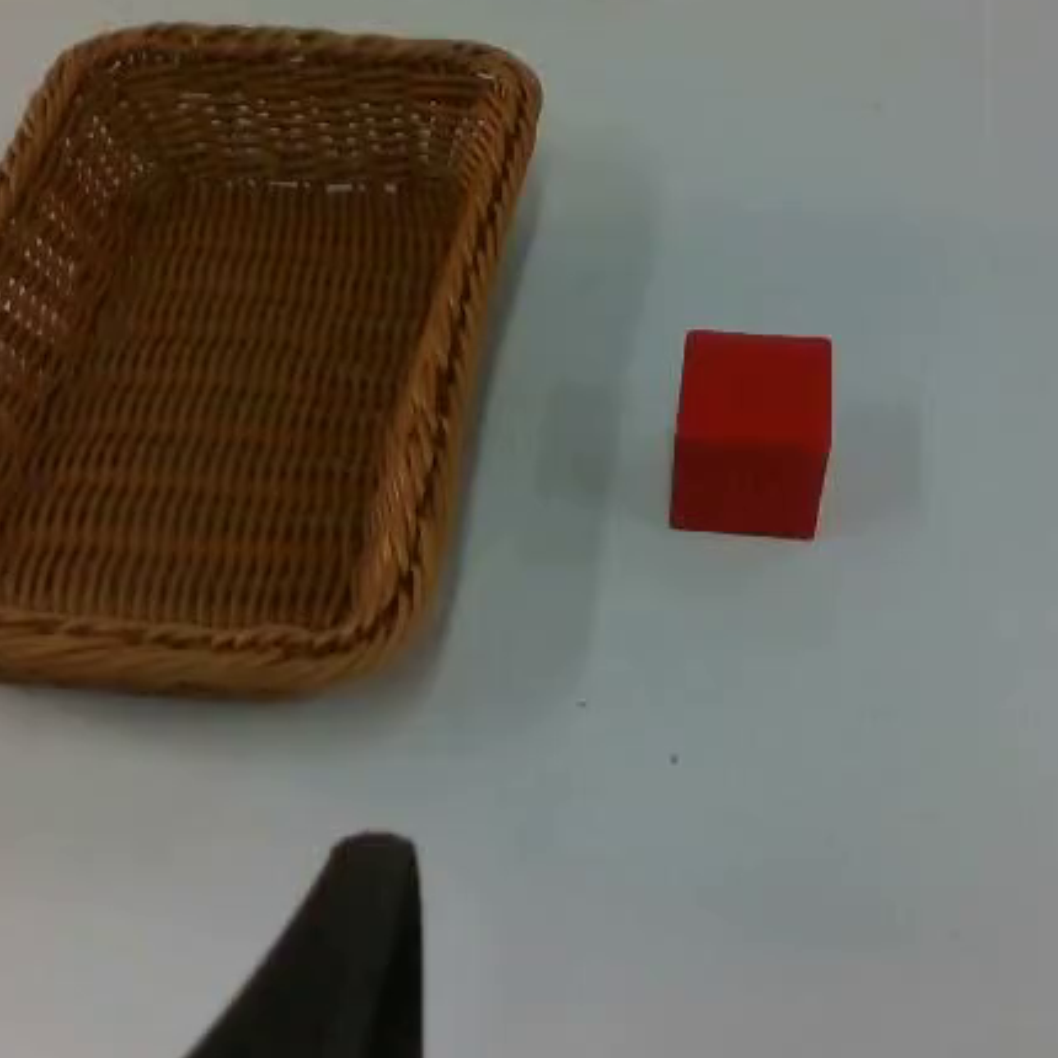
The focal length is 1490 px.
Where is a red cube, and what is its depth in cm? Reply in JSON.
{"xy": [756, 429], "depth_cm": 47.6}
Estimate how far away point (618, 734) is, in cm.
46.3
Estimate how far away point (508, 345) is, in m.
0.58
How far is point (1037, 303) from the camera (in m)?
0.58
